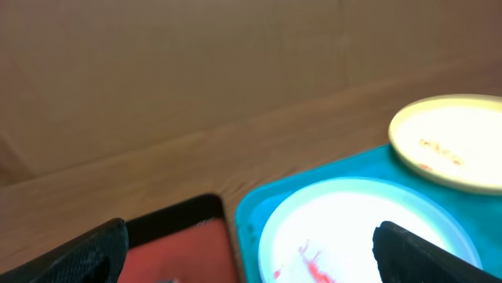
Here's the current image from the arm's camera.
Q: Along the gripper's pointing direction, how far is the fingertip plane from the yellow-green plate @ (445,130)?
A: Roughly 26.6 cm.
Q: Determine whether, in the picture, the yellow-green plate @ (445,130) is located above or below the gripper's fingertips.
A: Above.
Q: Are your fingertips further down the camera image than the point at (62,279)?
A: No.
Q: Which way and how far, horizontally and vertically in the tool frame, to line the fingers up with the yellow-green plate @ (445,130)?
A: 28.0 cm to the right / 7.3 cm down.
